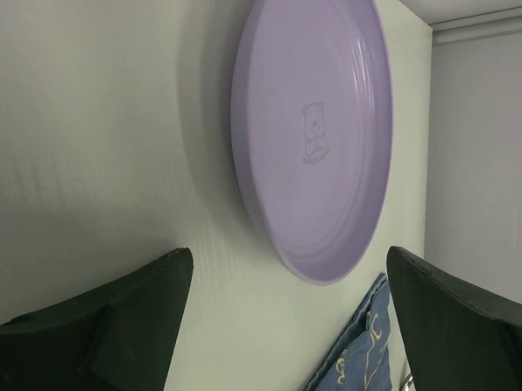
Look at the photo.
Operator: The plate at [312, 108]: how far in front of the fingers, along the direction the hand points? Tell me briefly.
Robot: 4 inches along the approach axis.
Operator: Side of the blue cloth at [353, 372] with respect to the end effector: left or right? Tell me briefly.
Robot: right
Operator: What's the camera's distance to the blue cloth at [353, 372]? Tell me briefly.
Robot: Somewhere near 12 inches.
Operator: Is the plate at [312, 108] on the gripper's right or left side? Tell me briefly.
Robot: Right.
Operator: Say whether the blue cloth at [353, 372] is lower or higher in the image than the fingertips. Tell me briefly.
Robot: The blue cloth at [353, 372] is lower in the image.
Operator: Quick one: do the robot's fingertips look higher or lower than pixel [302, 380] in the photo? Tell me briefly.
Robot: In the photo, the robot's fingertips appear higher than pixel [302, 380].
